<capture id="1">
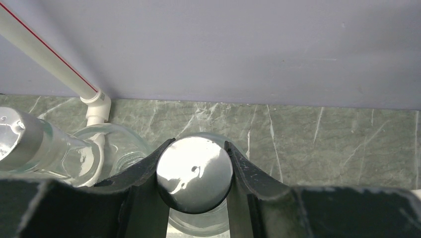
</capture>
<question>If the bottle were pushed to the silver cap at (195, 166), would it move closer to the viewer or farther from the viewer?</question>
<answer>Closer.</answer>
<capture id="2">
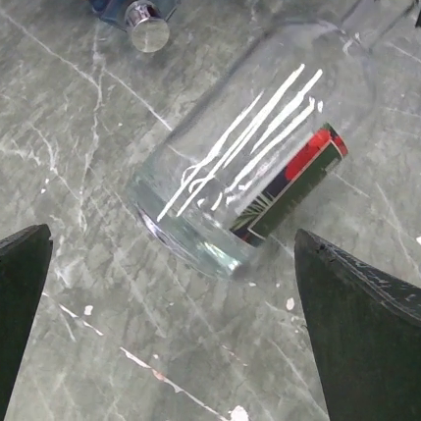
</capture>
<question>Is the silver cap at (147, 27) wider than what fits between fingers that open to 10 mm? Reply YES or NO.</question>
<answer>YES.</answer>
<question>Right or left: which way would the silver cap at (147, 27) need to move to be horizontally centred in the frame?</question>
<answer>Right.</answer>
